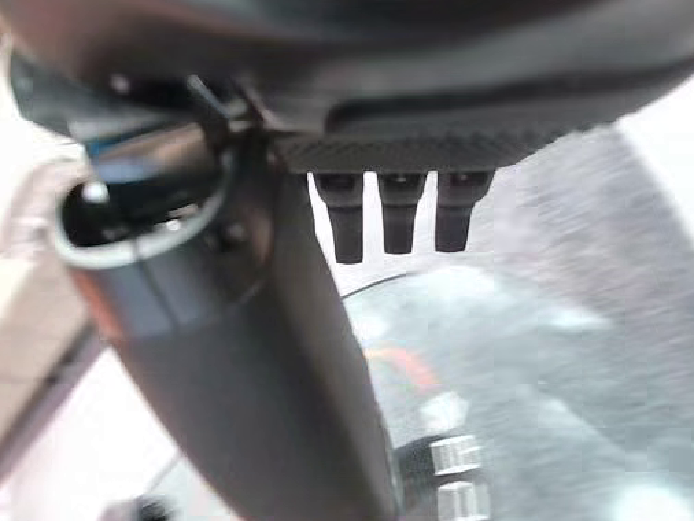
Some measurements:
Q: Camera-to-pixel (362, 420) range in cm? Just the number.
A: 7.7
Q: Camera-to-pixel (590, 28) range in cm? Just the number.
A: 4.1
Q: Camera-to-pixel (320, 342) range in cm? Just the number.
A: 6.3
